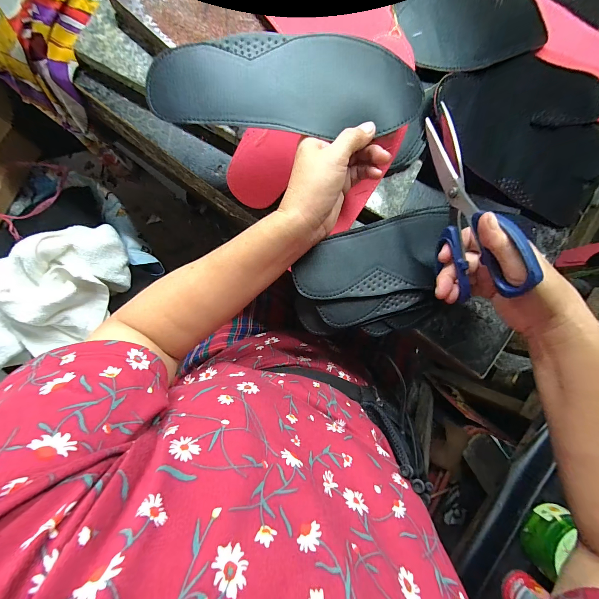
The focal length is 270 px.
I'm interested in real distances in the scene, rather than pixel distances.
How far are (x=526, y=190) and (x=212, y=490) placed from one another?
471 millimetres

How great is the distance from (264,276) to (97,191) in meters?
0.454

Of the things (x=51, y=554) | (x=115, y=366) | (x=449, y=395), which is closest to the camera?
(x=51, y=554)

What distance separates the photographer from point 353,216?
0.319m

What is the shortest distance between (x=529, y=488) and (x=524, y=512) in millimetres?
37

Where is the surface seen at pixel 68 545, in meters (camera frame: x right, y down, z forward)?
(-0.095, 0.101, 0.110)

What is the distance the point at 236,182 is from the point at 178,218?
2.682 feet

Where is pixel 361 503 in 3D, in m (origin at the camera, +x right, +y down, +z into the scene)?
(0.049, 0.161, 0.210)

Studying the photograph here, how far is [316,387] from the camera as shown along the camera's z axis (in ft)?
1.035

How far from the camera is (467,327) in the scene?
1.118ft

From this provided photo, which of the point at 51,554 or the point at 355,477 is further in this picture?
the point at 355,477

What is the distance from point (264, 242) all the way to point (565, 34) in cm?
52.0

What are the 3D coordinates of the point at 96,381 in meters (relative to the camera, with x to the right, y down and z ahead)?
(-0.134, 0.054, 0.176)

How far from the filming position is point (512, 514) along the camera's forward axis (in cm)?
44.9

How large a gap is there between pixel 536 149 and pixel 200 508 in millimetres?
510

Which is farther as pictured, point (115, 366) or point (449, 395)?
point (449, 395)

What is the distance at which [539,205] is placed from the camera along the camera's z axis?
1.149ft

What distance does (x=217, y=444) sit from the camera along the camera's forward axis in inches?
7.24

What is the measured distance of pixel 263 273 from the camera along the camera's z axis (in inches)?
10.57

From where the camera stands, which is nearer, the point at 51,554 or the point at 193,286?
the point at 51,554

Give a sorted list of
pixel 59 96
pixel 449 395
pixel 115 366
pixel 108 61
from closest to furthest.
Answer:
pixel 115 366
pixel 108 61
pixel 59 96
pixel 449 395

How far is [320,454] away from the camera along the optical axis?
23.0cm

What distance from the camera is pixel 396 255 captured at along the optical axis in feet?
1.041
